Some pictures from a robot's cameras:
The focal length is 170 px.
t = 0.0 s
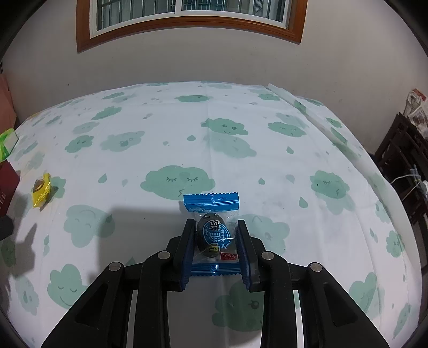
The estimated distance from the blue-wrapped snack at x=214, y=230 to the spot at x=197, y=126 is 166 mm.
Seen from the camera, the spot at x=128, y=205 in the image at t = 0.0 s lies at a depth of 137 mm.
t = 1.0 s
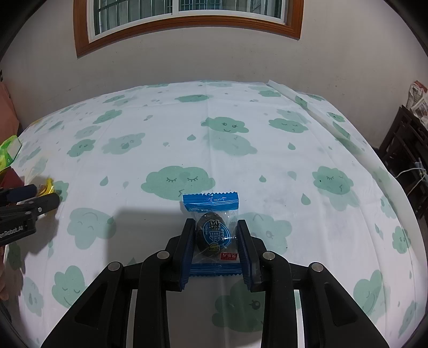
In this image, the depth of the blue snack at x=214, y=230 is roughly 105 mm.
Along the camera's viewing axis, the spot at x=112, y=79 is 827 mm out.
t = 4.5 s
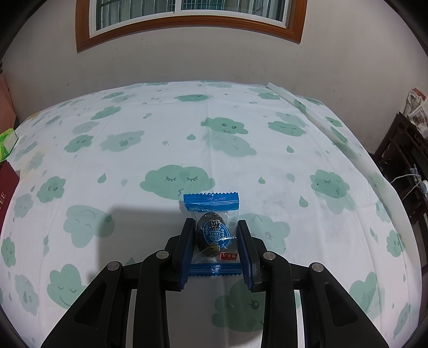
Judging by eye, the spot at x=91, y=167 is 162 mm from the camera.
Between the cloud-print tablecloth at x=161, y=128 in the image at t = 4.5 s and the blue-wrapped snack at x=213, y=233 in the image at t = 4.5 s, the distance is 174 mm.
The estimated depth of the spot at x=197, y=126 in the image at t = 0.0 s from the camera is 227 mm.
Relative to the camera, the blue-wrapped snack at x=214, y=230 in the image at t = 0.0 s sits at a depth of 104 mm.
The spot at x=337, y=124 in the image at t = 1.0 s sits 225 mm from the camera.
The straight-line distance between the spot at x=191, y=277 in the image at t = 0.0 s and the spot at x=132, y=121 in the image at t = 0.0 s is 242 mm.
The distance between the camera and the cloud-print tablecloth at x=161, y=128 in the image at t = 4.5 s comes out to 218 mm.
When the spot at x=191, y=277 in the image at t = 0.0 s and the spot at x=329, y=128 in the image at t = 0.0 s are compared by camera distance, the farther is the spot at x=329, y=128 in the image at t = 0.0 s.
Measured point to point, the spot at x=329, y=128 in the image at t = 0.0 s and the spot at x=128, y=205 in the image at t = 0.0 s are 342 mm apart.
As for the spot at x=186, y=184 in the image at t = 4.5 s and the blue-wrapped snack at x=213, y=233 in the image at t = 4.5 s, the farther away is the spot at x=186, y=184 in the image at t = 4.5 s.
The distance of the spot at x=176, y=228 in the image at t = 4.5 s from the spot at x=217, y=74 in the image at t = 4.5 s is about 1027 mm.
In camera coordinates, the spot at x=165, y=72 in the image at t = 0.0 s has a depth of 848 mm.
